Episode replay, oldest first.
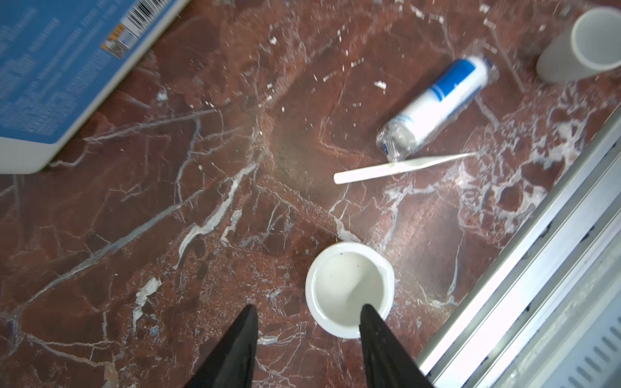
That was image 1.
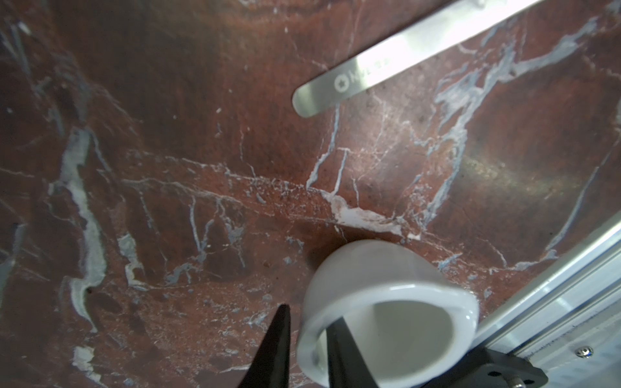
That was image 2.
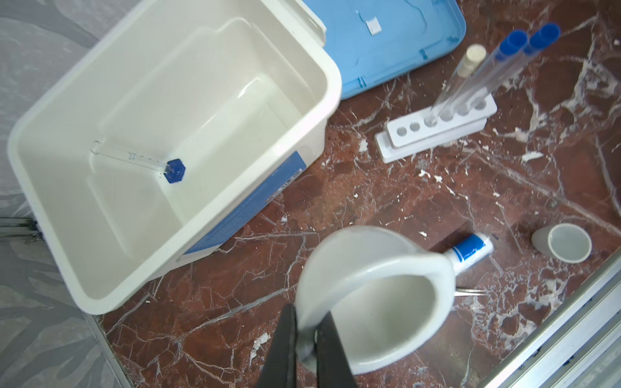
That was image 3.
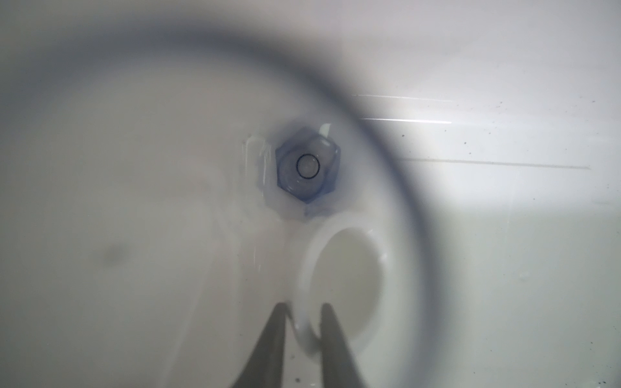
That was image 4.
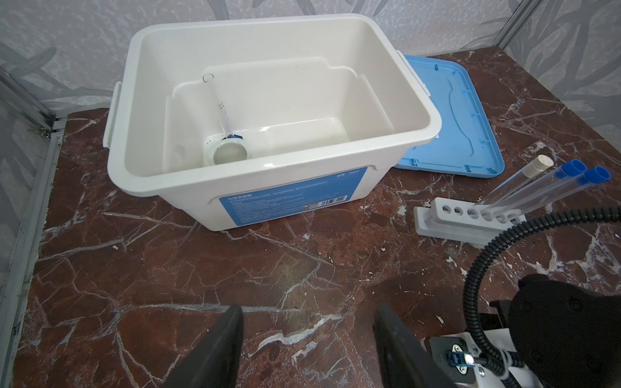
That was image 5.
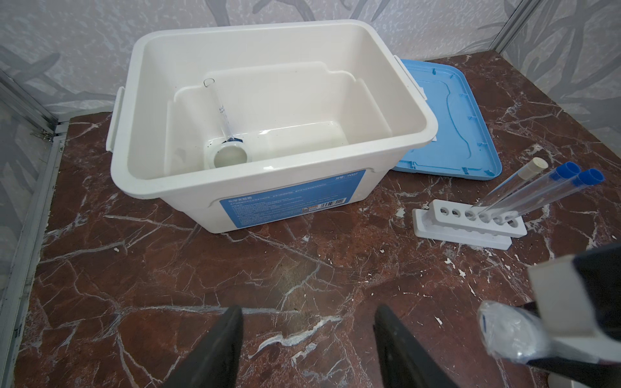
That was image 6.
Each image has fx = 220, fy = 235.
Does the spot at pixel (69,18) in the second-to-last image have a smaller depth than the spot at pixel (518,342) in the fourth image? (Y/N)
N.
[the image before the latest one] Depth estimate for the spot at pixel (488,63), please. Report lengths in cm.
61.3 cm.
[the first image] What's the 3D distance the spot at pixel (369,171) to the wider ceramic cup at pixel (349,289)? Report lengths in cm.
10.5 cm.
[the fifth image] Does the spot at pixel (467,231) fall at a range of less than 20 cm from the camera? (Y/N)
N.
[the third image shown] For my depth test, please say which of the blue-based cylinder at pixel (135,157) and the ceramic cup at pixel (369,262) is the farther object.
The blue-based cylinder.
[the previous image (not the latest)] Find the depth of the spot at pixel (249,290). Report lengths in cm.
30.5 cm.
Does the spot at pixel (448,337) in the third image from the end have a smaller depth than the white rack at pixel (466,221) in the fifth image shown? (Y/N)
Y.
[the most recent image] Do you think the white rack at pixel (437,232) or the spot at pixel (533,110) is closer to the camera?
The white rack at pixel (437,232).
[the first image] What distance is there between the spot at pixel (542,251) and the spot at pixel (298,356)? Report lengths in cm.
24.6 cm.
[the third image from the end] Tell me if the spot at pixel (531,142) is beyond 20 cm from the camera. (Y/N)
N.
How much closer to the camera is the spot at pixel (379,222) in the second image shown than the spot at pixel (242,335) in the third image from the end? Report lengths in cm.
5.0 cm.
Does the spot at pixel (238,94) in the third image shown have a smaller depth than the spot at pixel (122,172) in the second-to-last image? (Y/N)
N.
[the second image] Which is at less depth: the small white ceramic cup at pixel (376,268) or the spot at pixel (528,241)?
The small white ceramic cup at pixel (376,268).
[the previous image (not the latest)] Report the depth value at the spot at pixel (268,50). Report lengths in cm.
33.1 cm.
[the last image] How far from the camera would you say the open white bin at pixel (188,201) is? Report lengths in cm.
22.5 cm.
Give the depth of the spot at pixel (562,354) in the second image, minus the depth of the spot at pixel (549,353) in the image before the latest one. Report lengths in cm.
2.5 cm.
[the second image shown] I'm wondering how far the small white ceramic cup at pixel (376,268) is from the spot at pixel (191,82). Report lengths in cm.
8.8 cm.
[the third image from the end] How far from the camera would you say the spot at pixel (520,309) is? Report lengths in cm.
14.7 cm.
